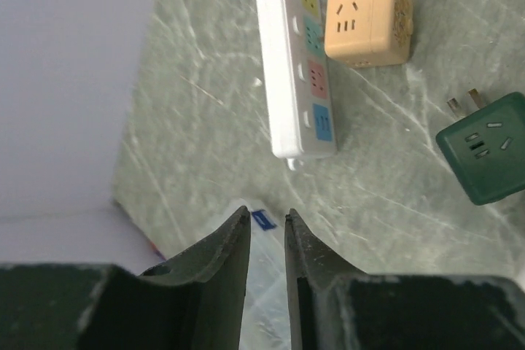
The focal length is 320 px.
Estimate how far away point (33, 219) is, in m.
0.540
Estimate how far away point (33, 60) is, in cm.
43.9
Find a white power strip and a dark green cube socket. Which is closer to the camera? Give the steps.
White power strip: at (289, 17), depth ~ 26.5 cm
Dark green cube socket: at (501, 149), depth ~ 19.7 cm
Compare the depths: 19.7 < 26.5
Answer: dark green cube socket
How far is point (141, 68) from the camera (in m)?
0.538
